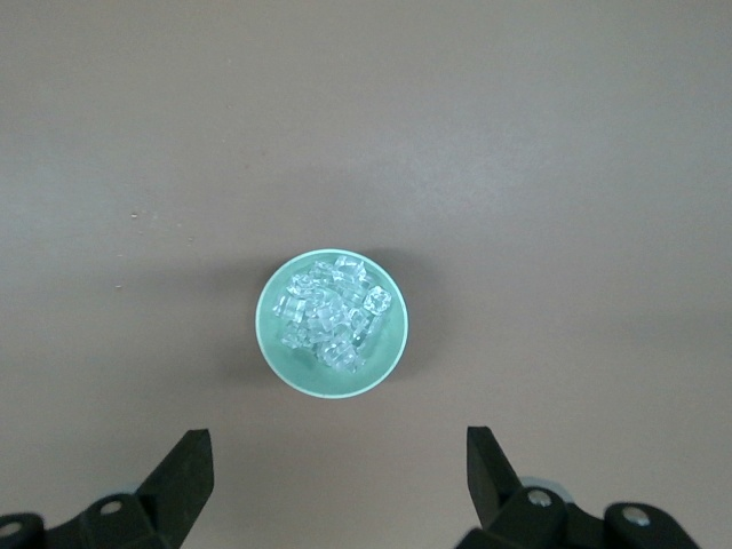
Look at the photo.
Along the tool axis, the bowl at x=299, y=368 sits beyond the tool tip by 25 centimeters.
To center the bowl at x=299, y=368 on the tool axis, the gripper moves 5 centimeters left and 6 centimeters down.
